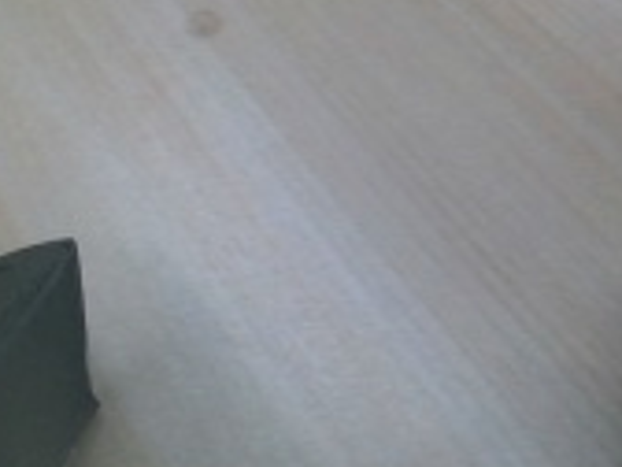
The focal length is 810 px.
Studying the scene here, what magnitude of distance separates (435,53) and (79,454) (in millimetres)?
81

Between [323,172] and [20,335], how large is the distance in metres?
0.06

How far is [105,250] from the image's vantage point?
0.11m

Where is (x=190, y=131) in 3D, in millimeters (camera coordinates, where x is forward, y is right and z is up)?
(124, -18, 16)

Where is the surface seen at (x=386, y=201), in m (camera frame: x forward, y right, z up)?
(0.118, 0.011, 0.005)

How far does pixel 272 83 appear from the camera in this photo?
129 millimetres

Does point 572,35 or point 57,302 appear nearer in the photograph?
point 57,302

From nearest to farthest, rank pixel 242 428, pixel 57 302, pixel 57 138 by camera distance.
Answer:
pixel 57 302 → pixel 242 428 → pixel 57 138

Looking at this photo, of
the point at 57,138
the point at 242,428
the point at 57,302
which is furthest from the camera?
the point at 57,138

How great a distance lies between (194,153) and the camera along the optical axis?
0.401 feet

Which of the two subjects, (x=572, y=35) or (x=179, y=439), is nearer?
(x=179, y=439)

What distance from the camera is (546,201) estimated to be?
0.12m

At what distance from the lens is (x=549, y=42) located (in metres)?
0.13

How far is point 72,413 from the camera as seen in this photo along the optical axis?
9.7 cm

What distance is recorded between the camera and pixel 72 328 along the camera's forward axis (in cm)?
8.6

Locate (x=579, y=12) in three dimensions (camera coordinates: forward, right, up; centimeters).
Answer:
(13.4, 4.5, 3.7)

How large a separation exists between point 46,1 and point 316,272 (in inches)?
2.74

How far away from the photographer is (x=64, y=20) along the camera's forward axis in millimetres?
136

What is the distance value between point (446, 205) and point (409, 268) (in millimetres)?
12

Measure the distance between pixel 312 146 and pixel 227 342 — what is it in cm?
3.4

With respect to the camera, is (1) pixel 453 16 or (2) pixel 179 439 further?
(1) pixel 453 16

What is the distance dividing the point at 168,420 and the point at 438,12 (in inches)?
3.17

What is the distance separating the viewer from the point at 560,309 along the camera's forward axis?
10.9 centimetres
